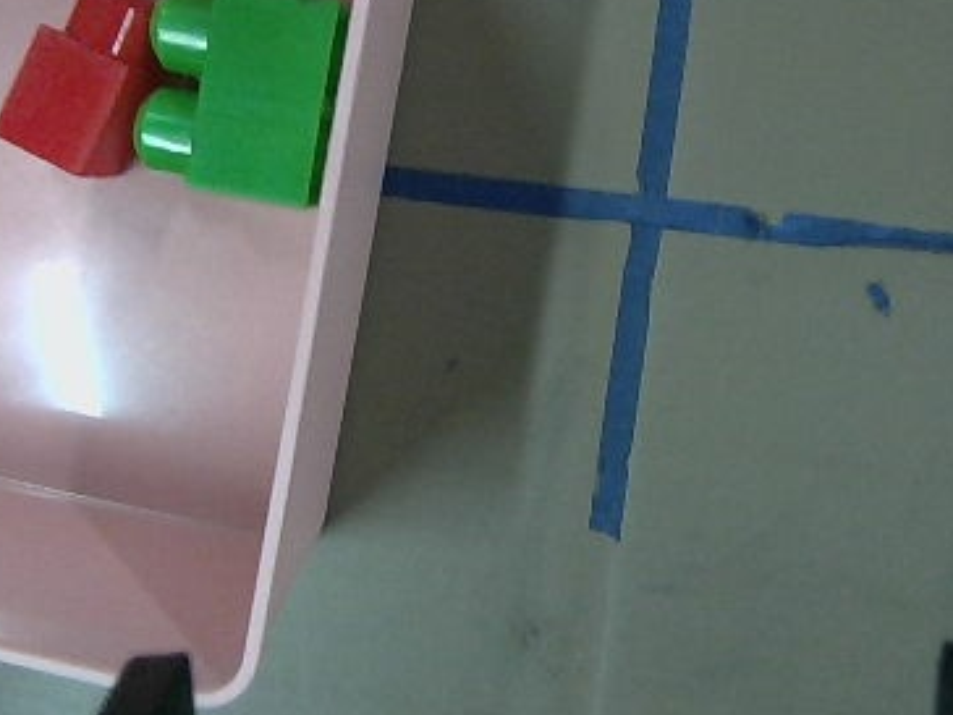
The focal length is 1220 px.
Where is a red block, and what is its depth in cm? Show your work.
Location: (82, 87)
Opposite edges: (31, 50), (143, 100)
Size in pixels = √((143 - 31)² + (100 - 50)²) = 123 px
Physical size ≈ 3.6 cm
Distance = focal length · physical size / size in pixels = 1220 · 3.6 / 123 = 35.7 cm
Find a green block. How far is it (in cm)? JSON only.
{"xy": [244, 134], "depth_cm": 35.8}
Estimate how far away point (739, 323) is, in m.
0.379
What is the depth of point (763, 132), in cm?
37.5
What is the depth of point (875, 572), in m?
0.378
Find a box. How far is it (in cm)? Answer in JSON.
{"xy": [24, 428], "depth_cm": 40.6}
